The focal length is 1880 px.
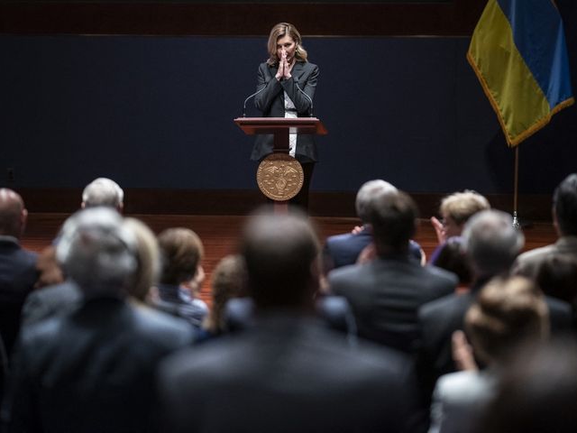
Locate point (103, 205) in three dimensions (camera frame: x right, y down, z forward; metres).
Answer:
(-0.73, -0.04, 7.42)

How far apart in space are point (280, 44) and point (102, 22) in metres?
7.89

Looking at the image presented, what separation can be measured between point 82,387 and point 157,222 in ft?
46.0

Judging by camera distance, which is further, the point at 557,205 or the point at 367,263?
the point at 557,205

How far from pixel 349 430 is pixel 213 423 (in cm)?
22

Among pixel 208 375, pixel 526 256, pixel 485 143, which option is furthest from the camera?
pixel 485 143

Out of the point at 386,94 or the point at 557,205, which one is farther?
the point at 386,94

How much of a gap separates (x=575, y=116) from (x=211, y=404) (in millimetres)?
16137

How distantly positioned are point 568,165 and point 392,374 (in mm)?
16020

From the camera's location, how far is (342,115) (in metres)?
19.3

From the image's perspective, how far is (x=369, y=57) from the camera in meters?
19.2

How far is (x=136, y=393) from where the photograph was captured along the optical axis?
4173 mm

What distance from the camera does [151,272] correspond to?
4564 mm

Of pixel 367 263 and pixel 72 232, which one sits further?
pixel 367 263

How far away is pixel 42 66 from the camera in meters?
19.6

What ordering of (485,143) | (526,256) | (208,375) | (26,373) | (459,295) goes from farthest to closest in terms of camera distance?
(485,143), (526,256), (459,295), (26,373), (208,375)

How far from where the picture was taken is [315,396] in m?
2.94

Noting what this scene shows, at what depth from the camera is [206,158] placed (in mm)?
19612

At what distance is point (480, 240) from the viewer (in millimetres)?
4975

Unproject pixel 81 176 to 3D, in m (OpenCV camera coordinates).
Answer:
(-2.17, -0.42, 19.69)

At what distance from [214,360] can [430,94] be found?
53.3ft

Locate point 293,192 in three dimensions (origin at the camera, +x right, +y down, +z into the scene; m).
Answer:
(0.03, -0.14, 10.98)

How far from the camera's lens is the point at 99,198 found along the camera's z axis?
292 inches
